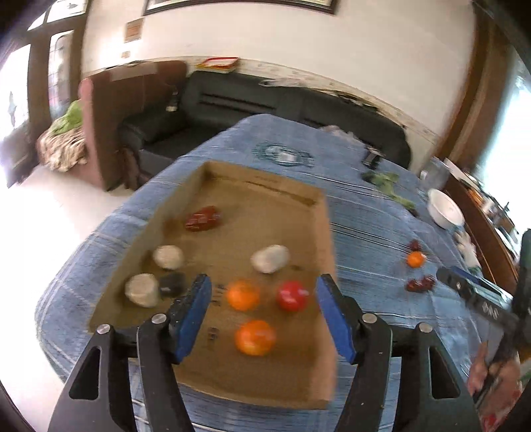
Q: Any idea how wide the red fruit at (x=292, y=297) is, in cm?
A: around 3.0 centimeters
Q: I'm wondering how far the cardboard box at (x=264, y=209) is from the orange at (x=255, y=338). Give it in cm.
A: around 19.7 centimeters
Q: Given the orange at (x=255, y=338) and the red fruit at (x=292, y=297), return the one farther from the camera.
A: the red fruit
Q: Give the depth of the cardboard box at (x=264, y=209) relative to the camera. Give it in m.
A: around 0.307 meters
